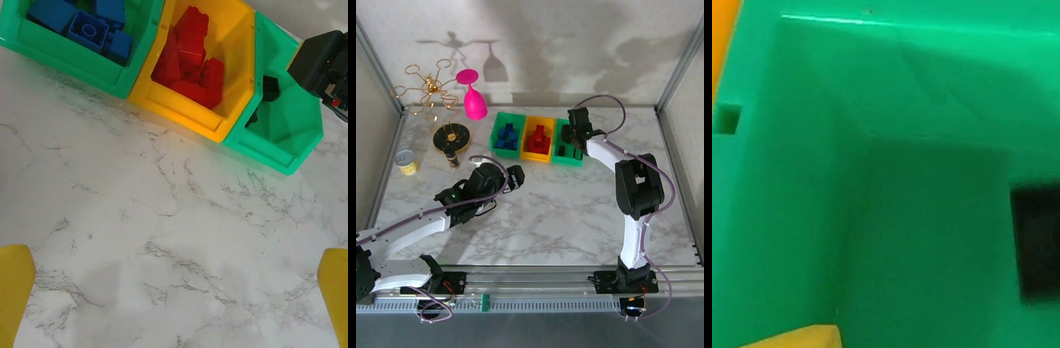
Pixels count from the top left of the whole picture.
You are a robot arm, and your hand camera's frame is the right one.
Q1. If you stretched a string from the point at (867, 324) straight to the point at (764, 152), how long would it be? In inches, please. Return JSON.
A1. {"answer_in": 3.0}

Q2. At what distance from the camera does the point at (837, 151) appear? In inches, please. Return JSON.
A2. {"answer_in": 7.1}

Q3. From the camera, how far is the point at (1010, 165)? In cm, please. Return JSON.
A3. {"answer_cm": 19.1}

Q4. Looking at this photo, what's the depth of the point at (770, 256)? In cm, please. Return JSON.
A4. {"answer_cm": 14.3}

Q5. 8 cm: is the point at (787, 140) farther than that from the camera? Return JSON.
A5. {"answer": true}

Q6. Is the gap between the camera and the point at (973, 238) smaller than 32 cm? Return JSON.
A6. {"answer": true}

